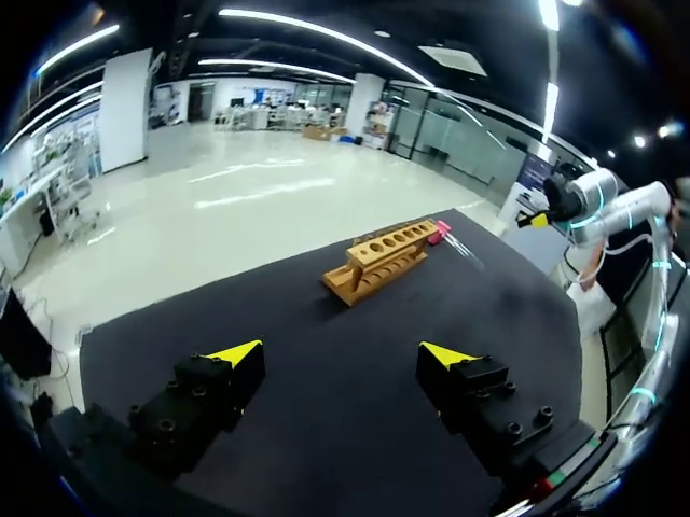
### i need the depth for the spot at pixel x=268, y=439
In cm, please. Leave out the unit.
16

### Work out whether the spot at pixel x=348, y=135 or the spot at pixel x=313, y=157 is the more distant one.
spot at pixel x=348, y=135

### Who is nearer to the camera, the spot at pixel x=406, y=185 or the spot at pixel x=413, y=109?
spot at pixel x=406, y=185

### How far does the spot at pixel x=381, y=110 lie from the point of view of this shot in cm? Leave out the unit.
541

### what is distance of the spot at pixel x=327, y=112 to the camera
In cm, please. Leave out the unit.
599

